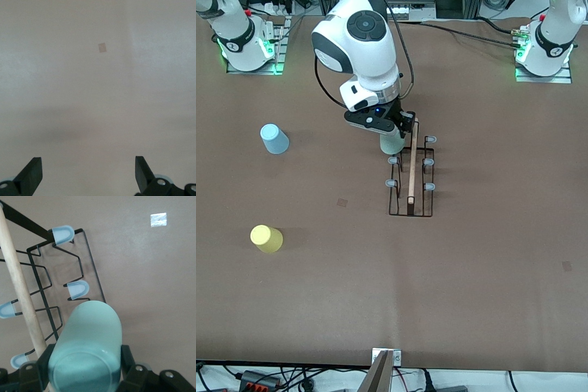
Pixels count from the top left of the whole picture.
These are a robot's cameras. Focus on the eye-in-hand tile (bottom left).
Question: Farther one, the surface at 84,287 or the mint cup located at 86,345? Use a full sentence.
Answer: Of the surface at 84,287 and the mint cup located at 86,345, the one with the larger depth is the surface at 84,287.

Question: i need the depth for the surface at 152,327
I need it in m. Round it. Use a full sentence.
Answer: From where the picture was taken, the surface at 152,327 is about 0.33 meters away.

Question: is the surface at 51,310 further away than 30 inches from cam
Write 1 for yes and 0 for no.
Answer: 0

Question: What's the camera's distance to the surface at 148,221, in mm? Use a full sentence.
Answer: The camera sees the surface at 148,221 at a depth of 310 millimeters.

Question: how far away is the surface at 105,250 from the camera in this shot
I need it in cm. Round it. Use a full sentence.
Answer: The surface at 105,250 has a depth from the camera of 33 centimeters.

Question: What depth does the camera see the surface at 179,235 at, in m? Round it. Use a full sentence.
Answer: From where the picture was taken, the surface at 179,235 is about 0.30 meters away.

